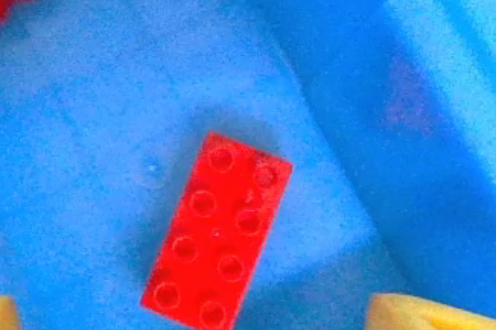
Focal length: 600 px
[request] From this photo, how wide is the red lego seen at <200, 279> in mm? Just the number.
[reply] 31
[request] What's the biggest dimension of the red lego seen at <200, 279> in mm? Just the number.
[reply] 62
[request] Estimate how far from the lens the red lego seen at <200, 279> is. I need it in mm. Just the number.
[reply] 199
